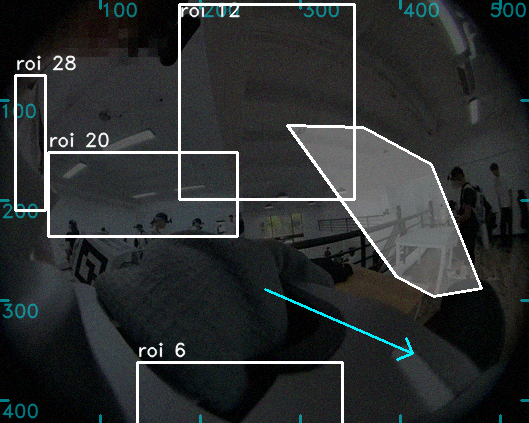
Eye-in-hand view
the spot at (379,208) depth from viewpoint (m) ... 4.54
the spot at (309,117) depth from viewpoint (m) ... 2.55
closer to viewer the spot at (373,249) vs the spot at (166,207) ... spot at (373,249)
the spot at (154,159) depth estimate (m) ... 3.22
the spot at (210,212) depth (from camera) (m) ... 5.75
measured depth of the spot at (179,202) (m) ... 5.52
